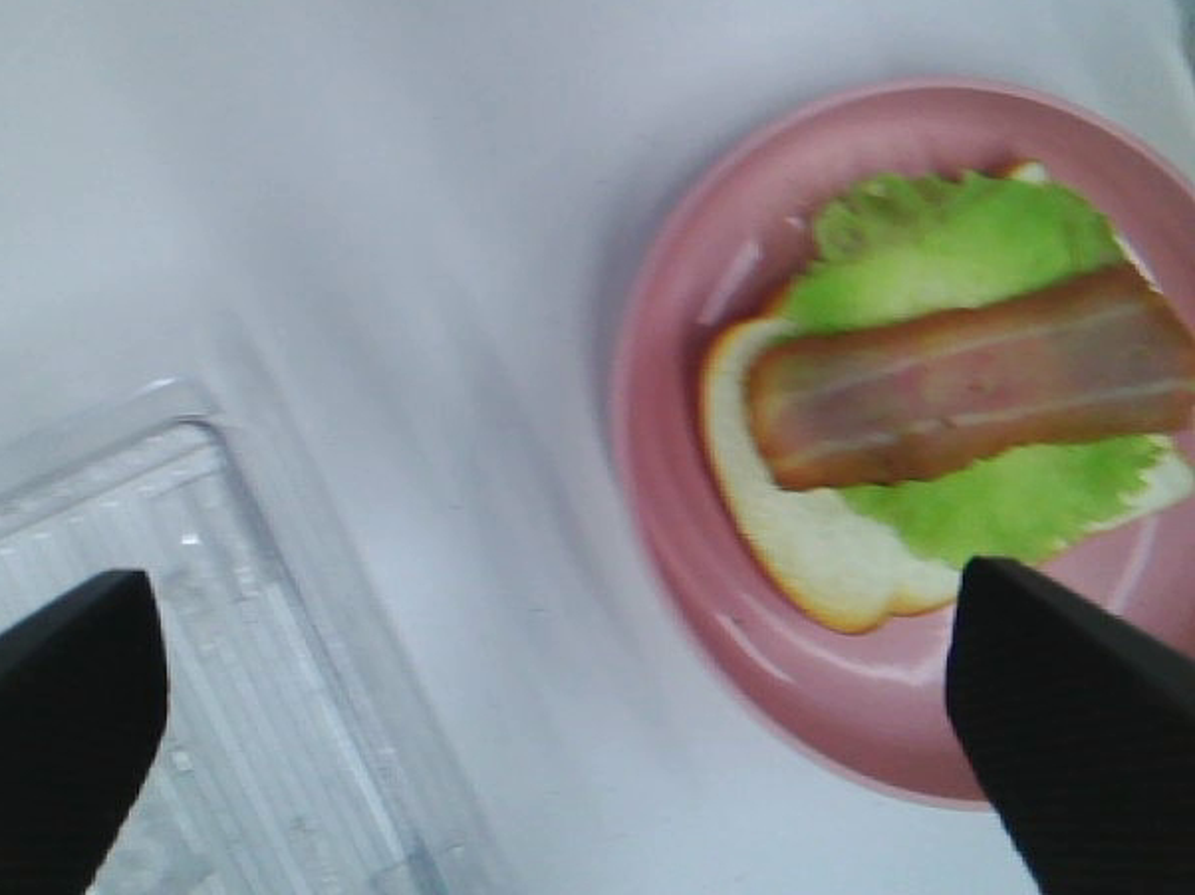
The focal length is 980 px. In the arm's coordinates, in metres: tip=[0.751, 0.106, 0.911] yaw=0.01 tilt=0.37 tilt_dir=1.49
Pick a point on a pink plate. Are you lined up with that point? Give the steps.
Pink plate: at (858, 701)
Where the gripper would land: (522, 477)
Offset right in the picture ≈ 0.105 m
Offset up in the picture ≈ -0.067 m
Picture right, in the arm's axes = (cos(yaw), sin(yaw)) = (cos(0.01), sin(0.01)) = (1.000, 0.010)
Picture up, in the arm's axes = (-sin(yaw), cos(yaw)) = (-0.010, 1.000)
Move = offset right × picture right + offset up × picture up = 0.105 × (1.000, 0.010) + (-0.067) × (-0.010, 1.000) = (0.106, -0.066) m
Goal = tip + move = (0.751, 0.106) + (0.106, -0.066) = (0.857, 0.040) m
Distance to move = √(0.106² + (-0.066)²) = 0.125 m
Lined up (within 0.02 m)? 0.125 ≥ 0.02, so no
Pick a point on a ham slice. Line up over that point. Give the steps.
Ham slice: at (1086, 358)
Where the gripper would land: (522, 477)
Offset right in the picture ≈ 0.163 m
Offset up in the picture ≈ 0.039 m
Picture right, in the arm's axes = (cos(yaw), sin(yaw)) = (cos(0.01), sin(0.01)) = (1.000, 0.010)
Picture up, in the arm's axes = (-sin(yaw), cos(yaw)) = (-0.010, 1.000)
Move = offset right × picture right + offset up × picture up = 0.163 × (1.000, 0.010) + 0.039 × (-0.010, 1.000) = (0.163, 0.041) m
Goal = tip + move = (0.751, 0.106) + (0.163, 0.041) = (0.914, 0.147) m
Distance to move = √(0.163² + 0.041²) = 0.168 m
Lined up already (within 0.02 m)? 0.168 ≥ 0.02, so no
